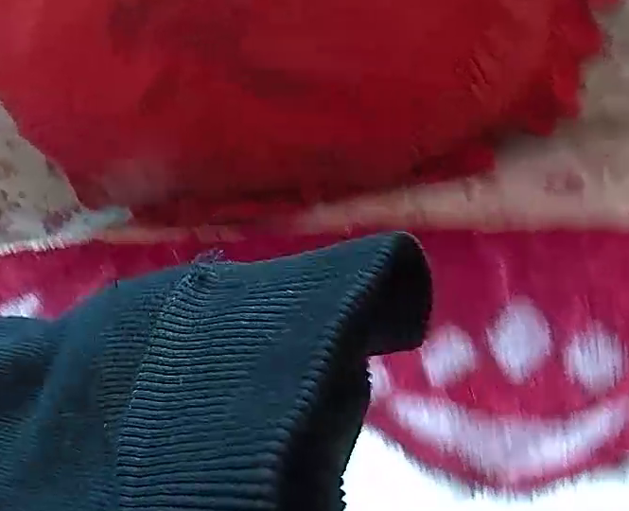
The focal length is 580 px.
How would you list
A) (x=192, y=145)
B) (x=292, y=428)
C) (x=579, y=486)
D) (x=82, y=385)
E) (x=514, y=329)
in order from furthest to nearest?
(x=192, y=145) > (x=514, y=329) > (x=579, y=486) > (x=82, y=385) > (x=292, y=428)

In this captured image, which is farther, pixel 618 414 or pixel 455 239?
pixel 455 239

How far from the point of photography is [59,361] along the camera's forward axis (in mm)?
133

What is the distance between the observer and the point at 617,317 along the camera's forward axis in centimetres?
19.4

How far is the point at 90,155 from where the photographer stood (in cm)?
37.3

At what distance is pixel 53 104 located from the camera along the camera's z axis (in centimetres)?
35.5

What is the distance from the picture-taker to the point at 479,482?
0.166 m

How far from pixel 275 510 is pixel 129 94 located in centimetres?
31.3

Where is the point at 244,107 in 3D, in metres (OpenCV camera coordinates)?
(-0.037, -0.086, 0.329)

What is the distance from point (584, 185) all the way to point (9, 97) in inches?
14.76

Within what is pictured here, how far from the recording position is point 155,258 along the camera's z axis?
1.060 ft

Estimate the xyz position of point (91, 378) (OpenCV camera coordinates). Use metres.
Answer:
(-0.052, 0.028, 0.127)

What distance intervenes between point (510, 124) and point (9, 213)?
0.453 meters

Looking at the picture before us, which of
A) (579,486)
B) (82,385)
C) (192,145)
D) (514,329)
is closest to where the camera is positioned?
(82,385)

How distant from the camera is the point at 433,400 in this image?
0.635 feet

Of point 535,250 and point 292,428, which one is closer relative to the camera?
point 292,428

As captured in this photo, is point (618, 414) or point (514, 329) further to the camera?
point (514, 329)

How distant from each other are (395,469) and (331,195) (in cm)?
21.0

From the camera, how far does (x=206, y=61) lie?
0.317 meters

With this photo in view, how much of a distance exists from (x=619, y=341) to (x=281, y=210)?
21.9 centimetres

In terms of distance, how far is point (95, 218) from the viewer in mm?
481

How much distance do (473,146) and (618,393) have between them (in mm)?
219

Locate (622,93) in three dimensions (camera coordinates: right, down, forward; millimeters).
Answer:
(209, -118, 344)
